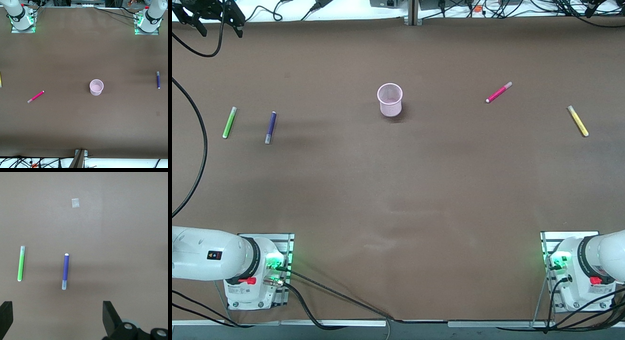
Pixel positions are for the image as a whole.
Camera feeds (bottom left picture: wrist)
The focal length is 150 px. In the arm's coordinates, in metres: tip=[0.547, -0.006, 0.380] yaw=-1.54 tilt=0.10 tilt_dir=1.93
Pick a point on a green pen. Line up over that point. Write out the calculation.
Green pen: at (20, 263)
Where the gripper would land: (74, 251)
Gap right in the image ≈ -0.198 m
Gap up in the image ≈ -0.042 m
Image right, in the arm's axes = (cos(yaw), sin(yaw)) = (cos(-1.54), sin(-1.54)) = (0.031, -1.000)
Image up, in the arm's axes = (-sin(yaw), cos(yaw)) = (1.000, 0.031)
Move = gap right × image right + gap up × image up = -0.198 × (0.031, -1.000) + (-0.042) × (1.000, 0.031) = (-0.048, 0.197) m
New position = tip + move = (0.547, -0.006) + (-0.048, 0.197) = (0.499, 0.191) m
Distance to move = √((-0.048)² + 0.197²) = 0.203 m
Lined up already (within 0.02 m)? 0.203 ≥ 0.02, so no
